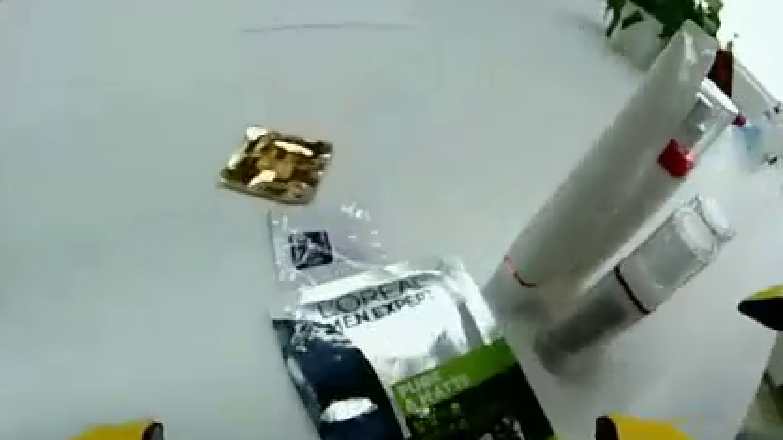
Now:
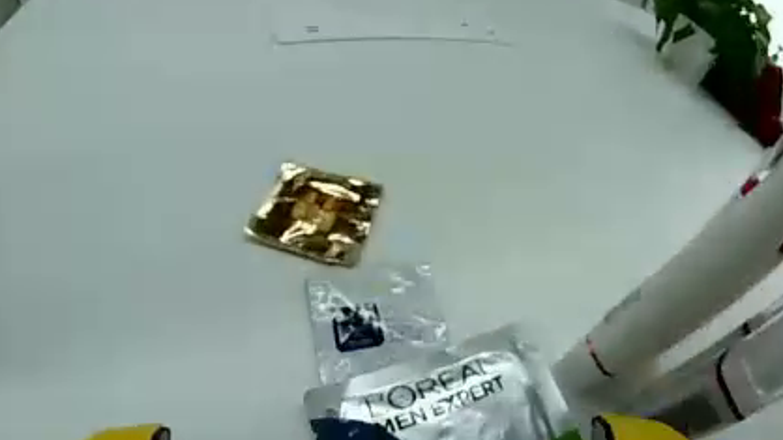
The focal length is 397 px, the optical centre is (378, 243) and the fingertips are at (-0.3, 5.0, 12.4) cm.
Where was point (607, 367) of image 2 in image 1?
[525, 278]
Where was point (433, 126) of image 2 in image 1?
[379, 97]
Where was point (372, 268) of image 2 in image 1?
[323, 206]
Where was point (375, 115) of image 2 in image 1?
[329, 89]
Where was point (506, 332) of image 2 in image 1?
[436, 256]
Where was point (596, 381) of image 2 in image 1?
[519, 295]
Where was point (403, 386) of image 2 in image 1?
[349, 295]
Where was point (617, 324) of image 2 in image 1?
[524, 237]
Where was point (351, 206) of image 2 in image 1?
[306, 159]
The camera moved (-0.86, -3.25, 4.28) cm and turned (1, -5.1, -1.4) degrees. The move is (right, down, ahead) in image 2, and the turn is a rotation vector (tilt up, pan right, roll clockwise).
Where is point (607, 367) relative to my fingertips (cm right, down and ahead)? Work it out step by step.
In image 1: (525, 278)
Lens distortion: too large to triangulate
Estimated depth: about 15.1 cm
Right of the camera: about 10.3 cm
Down from the camera: about 5.6 cm
From the fingertips = (right, down, depth) - fingertips = (10.3, 5.6, 15.1) - (-0.3, 5.0, 12.4) = (10.6, 0.6, 2.7) cm
Between the fingers? no
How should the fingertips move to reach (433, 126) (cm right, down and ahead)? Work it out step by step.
In image 1: (379, 97)
Lens distortion: too large to triangulate
Estimated depth: about 29.1 cm
Right of the camera: about 4.2 cm
Down from the camera: about -8.9 cm
From the fingertips = (right, down, depth) - fingertips = (4.2, -8.9, 29.1) - (-0.3, 5.0, 12.4) = (4.5, -13.9, 16.7) cm
Between the fingers? no
